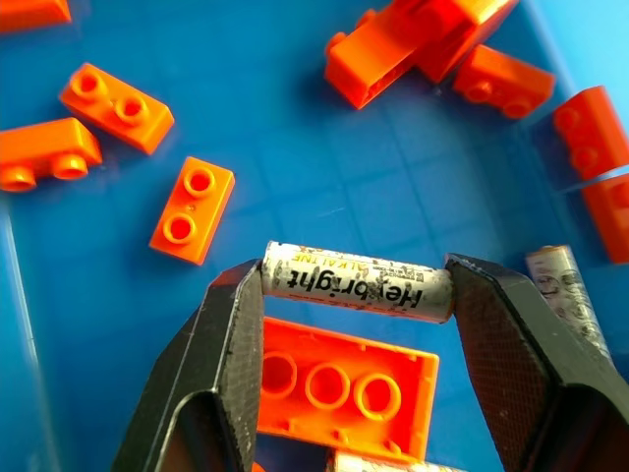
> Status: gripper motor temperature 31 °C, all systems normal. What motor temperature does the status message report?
31 °C
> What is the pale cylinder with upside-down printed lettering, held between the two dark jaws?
A Heybright alkaline battery
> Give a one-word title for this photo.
Sorting
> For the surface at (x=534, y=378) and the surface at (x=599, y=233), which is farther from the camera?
The surface at (x=599, y=233).
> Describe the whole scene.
A gripper with two dark jaws is holding a worn, pale battery above a blue surface. Orange toy bricks are scattered around, including a larger one seen from its hollow underside. Other worn, pale cylinders lie at the right and at the bottom edge.
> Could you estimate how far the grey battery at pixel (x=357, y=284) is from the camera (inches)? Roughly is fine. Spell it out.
Four inches.
